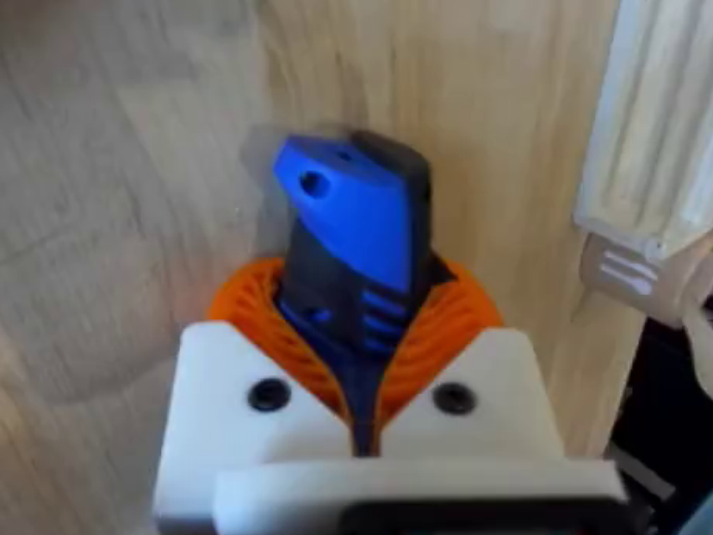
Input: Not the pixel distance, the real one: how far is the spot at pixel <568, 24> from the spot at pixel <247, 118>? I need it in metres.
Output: 0.156 metres.
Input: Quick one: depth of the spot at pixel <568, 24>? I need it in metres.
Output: 0.239 metres.
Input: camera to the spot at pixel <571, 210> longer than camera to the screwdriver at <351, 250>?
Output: Yes.
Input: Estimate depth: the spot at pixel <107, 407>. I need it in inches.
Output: 6.8 inches.
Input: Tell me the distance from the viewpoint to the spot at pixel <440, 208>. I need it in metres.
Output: 0.235 metres.
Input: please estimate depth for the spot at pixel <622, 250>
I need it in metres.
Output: 0.326 metres.
